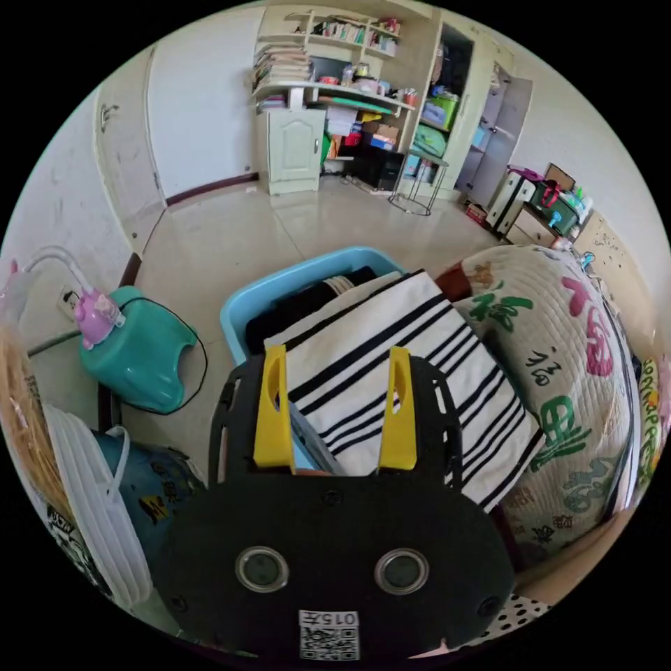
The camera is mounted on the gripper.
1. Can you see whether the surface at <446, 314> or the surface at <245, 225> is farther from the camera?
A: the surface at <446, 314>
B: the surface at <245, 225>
B
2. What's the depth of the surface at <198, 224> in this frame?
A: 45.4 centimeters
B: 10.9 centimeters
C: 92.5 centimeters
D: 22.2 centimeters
C
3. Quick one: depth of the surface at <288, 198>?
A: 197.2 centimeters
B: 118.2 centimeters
B
